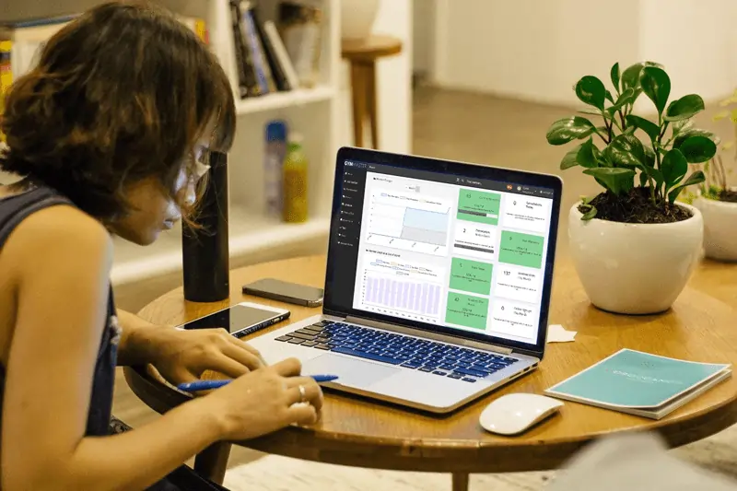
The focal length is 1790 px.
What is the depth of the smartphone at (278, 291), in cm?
243.8
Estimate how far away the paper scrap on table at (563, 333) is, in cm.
227.8
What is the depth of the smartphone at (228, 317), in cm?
231.9
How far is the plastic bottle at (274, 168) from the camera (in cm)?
446.1
